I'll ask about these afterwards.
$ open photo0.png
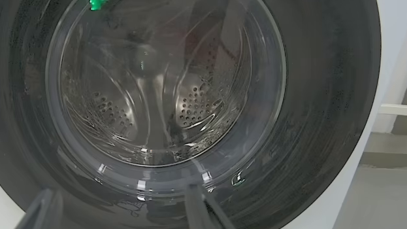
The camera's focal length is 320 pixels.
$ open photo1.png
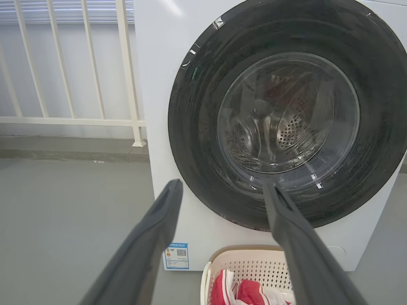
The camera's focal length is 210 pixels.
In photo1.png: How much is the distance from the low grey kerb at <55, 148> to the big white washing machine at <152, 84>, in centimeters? 120.1 cm
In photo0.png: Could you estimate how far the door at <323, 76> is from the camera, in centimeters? 39.3 cm
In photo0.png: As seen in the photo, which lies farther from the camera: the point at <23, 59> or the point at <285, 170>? the point at <285, 170>
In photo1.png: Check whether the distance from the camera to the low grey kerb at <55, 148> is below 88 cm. no
